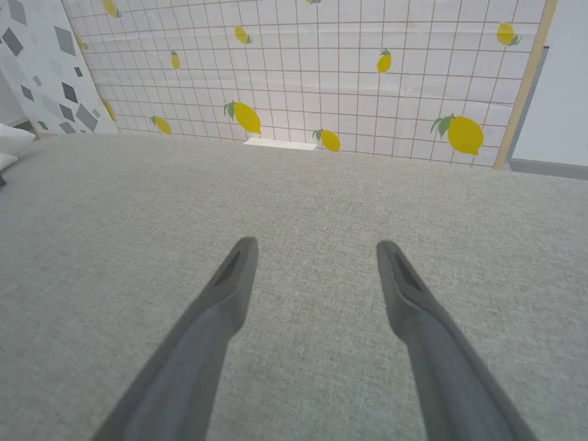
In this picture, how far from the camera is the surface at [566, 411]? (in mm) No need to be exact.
102 mm

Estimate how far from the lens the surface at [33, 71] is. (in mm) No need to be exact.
1133 mm

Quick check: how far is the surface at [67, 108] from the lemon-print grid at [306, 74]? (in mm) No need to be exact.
1017 mm

